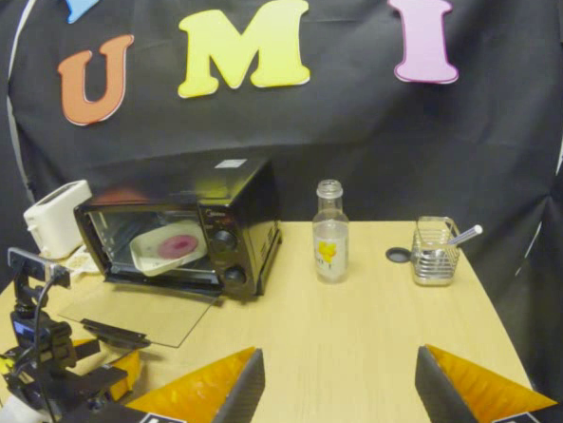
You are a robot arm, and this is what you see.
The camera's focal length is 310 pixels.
Depth estimate for the handle seen at 113,332, please. Measure in meters. Leave out the unit. 0.369
If I'm looking through this camera, how far away is the spot at pixel 287,304? Measure in meters. Leave out the unit. 0.462
Range to the spot at pixel 216,70? Measure in meters. Leave out the unit. 0.699
How do the spot at pixel 296,99 and the spot at pixel 167,266 compare, which is closer to the camera? spot at pixel 167,266
From where the camera sits, does the spot at pixel 146,127 lie nearer than the spot at pixel 318,257? No.
Tell me how far into the scene the spot at pixel 217,334 sits, measured from the camera. Measure in meters. Leave out the unit. 0.413
Please compute the straight-line distance between the handle seen at 113,332 and the spot at pixel 167,266. Measure in meters. Leave out the unit. 0.166
